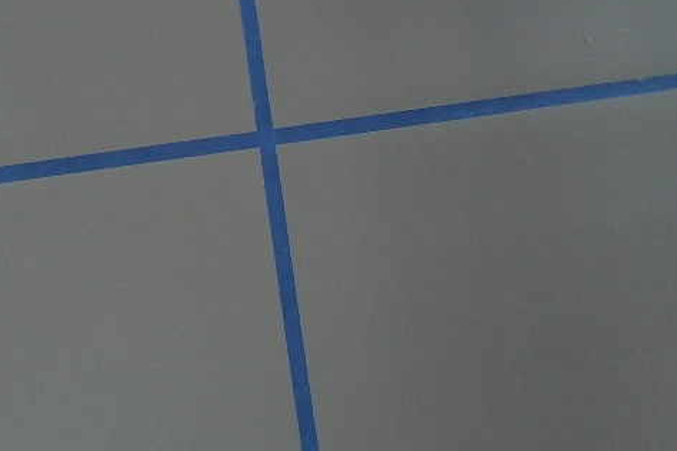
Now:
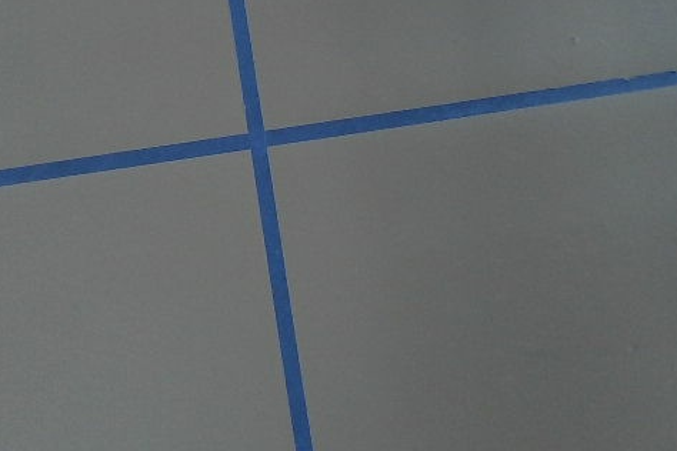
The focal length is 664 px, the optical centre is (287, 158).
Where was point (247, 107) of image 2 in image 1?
[256, 105]
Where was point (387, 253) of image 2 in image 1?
[396, 253]
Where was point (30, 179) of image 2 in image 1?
[37, 175]
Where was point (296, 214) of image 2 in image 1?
[304, 213]
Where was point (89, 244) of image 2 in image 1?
[95, 241]
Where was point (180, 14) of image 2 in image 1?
[189, 10]
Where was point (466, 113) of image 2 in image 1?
[476, 113]
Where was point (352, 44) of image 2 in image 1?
[362, 42]
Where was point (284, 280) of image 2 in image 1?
[292, 279]
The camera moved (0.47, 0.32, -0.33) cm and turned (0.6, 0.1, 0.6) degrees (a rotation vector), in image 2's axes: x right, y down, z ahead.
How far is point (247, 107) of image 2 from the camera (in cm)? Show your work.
In image 1: (256, 105)
Lens distortion: small
Without the rotation = (256, 105) rotated by (-0.6, -0.1, -0.6) degrees = (254, 112)
Shift in x = 254 - 247 = 7 px, too small to triangulate
Depth by eye ≈ 40.1 cm
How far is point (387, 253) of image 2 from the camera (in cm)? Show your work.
In image 1: (396, 253)
Lens distortion: small
Without the rotation = (396, 253) rotated by (-0.6, -0.1, -0.6) degrees = (396, 259)
Shift in x = 396 - 387 = 9 px, too small to triangulate
Depth by eye ≈ 39.8 cm
